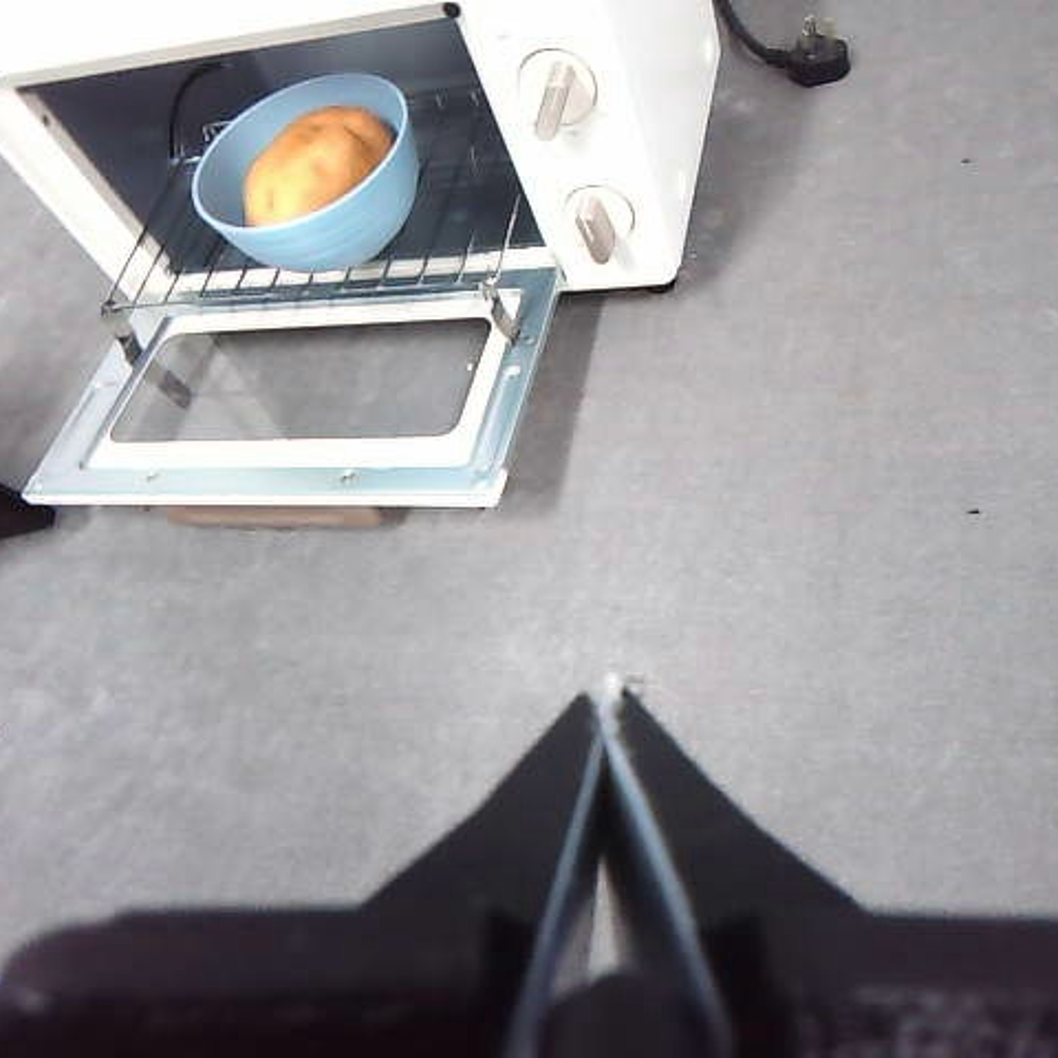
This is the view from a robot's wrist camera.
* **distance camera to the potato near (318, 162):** 50.3 cm
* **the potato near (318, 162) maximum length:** 8.2 cm
